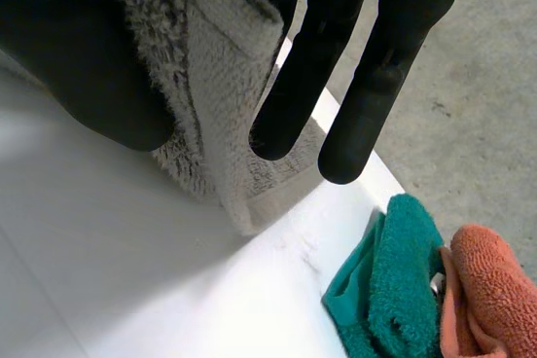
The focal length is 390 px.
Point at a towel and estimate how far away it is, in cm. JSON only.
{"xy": [379, 304], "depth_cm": 20.9}
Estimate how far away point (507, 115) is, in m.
0.50
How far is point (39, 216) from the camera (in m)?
0.14
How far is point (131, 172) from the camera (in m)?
0.18
